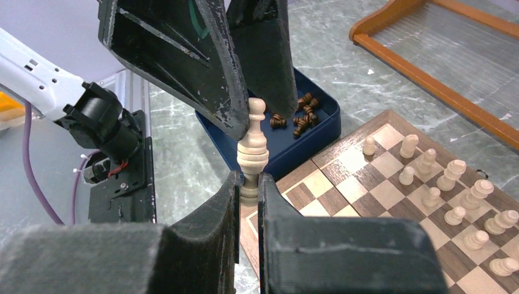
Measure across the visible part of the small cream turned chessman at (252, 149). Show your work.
Real span ≈ 5.6 cm
Edge pixels: (252, 98), (252, 205)
Apparent span = 205 - 98 = 107 px
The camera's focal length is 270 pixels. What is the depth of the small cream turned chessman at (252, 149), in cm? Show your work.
Depth = focal length · real span / apparent span = 270 · 5.6 / 107 = 14.1 cm
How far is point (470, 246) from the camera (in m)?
0.272
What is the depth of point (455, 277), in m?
0.266
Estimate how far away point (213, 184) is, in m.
0.435
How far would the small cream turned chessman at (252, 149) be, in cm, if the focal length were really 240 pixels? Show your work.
Depth = focal length · real span / apparent span = 240 · 5.6 / 107 = 12.6 cm
